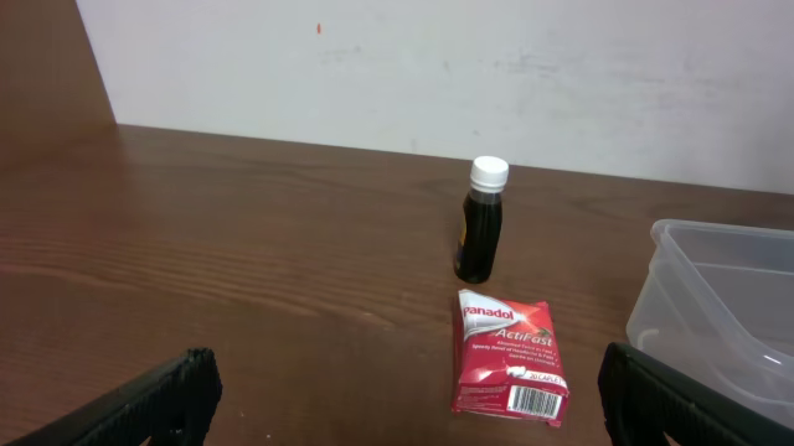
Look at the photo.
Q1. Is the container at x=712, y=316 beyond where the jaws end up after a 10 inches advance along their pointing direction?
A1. no

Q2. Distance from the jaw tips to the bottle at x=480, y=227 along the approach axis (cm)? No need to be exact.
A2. Approx. 23 centimeters.

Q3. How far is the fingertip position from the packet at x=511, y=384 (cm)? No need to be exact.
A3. Around 18 centimeters, I'd say.

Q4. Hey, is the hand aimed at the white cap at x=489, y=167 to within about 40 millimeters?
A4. no

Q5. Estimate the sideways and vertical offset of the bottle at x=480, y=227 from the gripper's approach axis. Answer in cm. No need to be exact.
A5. The alignment correction needed for the bottle at x=480, y=227 in gripper coordinates is 7 centimeters to the right and 8 centimeters down.

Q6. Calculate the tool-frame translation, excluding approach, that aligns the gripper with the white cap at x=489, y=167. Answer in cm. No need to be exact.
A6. You'd move 7 centimeters to the right and 3 centimeters down.

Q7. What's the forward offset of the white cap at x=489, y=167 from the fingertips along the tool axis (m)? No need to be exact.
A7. That'd be 0.24 meters.

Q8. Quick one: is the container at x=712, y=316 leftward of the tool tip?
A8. no

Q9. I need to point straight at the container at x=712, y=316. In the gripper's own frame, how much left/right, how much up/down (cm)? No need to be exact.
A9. The alignment correction needed for the container at x=712, y=316 in the gripper's own frame is 18 centimeters to the right and 7 centimeters down.

